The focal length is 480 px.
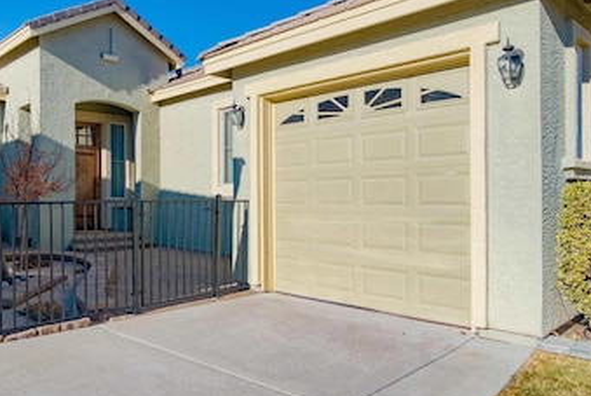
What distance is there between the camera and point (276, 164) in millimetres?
7397

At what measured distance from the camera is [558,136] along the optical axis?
5.75 m

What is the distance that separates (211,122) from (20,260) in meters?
4.76

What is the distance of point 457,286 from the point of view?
5.86 meters

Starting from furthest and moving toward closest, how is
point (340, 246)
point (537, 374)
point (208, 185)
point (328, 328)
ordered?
point (208, 185) → point (340, 246) → point (328, 328) → point (537, 374)

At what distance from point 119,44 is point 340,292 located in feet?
26.3

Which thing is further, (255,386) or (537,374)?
(537,374)

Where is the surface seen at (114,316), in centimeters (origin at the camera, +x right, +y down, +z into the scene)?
(-224, 147, 555)

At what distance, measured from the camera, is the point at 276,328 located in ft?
17.8

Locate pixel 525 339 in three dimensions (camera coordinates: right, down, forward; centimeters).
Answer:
(221, 141, 539)

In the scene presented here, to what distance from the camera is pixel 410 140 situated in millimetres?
6108

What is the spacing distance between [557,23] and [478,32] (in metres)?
0.85

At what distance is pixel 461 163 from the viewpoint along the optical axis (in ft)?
19.0

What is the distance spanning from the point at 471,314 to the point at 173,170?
7496 millimetres

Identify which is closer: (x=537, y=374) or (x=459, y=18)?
(x=537, y=374)

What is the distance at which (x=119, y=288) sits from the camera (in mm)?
6775

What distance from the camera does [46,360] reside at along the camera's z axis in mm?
3984

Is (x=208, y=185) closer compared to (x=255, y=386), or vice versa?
(x=255, y=386)

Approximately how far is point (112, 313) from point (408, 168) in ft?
13.3

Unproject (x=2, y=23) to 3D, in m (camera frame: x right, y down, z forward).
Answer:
(-11.75, -7.07, 17.06)

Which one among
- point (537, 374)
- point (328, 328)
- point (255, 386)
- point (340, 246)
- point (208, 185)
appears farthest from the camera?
point (208, 185)

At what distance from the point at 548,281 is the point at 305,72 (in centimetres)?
373

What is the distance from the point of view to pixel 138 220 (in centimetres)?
553
